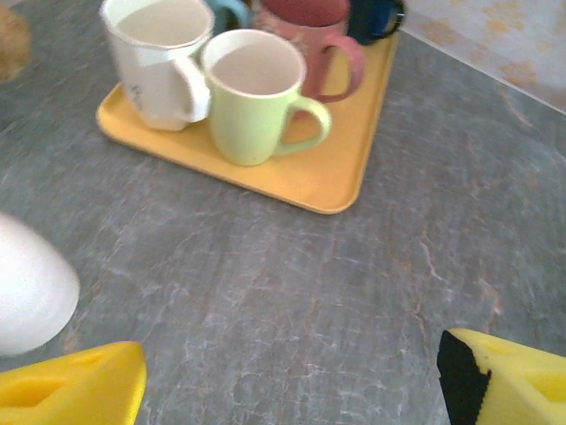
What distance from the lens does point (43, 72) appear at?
39.8cm

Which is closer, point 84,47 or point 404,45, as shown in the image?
point 84,47

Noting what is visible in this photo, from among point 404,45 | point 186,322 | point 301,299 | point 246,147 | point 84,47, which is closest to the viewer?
point 186,322

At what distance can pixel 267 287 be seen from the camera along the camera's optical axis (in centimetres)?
31.9

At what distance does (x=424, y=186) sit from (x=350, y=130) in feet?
0.34

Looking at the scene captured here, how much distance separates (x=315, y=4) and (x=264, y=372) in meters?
0.34

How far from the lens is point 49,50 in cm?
41.5

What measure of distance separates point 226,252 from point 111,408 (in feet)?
0.82

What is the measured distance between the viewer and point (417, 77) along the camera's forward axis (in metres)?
0.49

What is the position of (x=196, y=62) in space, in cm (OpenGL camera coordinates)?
(-7.0, 12.2, -30.2)

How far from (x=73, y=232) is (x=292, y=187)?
198mm

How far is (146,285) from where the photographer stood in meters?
0.30

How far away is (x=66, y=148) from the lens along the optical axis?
0.36 m

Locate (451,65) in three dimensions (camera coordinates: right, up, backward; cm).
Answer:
(23.6, 20.7, -52.0)

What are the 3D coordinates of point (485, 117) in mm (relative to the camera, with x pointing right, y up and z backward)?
(260, 122, -475)

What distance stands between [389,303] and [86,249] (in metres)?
0.26

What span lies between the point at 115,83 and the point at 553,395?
445 mm

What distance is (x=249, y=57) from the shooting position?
33.4 centimetres

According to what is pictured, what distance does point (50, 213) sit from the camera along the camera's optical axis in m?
0.32

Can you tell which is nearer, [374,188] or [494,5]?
[374,188]

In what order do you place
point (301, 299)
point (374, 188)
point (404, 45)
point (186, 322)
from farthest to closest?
point (404, 45)
point (374, 188)
point (301, 299)
point (186, 322)

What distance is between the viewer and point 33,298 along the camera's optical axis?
0.23 metres
